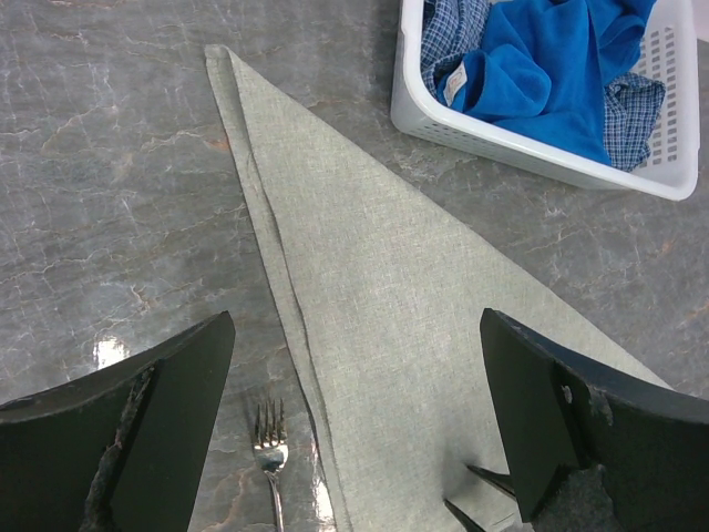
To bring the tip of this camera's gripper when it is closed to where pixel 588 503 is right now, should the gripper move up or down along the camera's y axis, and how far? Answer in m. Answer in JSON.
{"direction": "down", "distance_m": 0.025}

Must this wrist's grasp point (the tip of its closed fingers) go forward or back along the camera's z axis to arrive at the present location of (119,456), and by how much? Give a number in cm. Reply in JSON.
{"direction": "back", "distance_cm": 6.9}

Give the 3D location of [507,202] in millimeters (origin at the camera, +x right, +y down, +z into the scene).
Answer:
(162, -72, 477)

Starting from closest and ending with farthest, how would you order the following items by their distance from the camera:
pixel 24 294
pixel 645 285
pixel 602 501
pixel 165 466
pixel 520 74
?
1. pixel 602 501
2. pixel 165 466
3. pixel 24 294
4. pixel 520 74
5. pixel 645 285

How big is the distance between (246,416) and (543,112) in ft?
1.293

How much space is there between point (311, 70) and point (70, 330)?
0.966 feet

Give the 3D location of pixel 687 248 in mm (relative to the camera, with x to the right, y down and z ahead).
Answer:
(455, -26, 598)

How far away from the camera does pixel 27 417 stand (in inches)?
2.50

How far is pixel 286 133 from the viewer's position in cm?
38.2

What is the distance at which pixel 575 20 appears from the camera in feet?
1.377

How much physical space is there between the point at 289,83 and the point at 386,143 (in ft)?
0.344

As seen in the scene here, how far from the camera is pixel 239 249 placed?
35.7cm

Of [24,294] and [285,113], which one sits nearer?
[24,294]

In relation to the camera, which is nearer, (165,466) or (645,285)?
(165,466)

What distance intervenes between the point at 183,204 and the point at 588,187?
447 millimetres

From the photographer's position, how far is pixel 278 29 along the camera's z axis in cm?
39.2

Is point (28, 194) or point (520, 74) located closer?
point (28, 194)

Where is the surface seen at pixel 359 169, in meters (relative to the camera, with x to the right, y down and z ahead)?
(-0.001, -0.092, 0.407)

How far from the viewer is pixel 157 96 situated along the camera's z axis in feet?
1.130

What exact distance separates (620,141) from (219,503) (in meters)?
0.525

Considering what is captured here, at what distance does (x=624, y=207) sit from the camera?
55.5 centimetres

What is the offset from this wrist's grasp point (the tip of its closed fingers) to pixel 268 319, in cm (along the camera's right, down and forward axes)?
(-7.5, 2.5, 21.1)

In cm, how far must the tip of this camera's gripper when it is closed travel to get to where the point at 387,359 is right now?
25.8

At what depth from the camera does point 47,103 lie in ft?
1.028

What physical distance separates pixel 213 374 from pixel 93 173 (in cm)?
26.6

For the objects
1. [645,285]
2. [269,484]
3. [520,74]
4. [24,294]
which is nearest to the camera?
[24,294]

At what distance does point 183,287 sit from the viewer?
0.337m
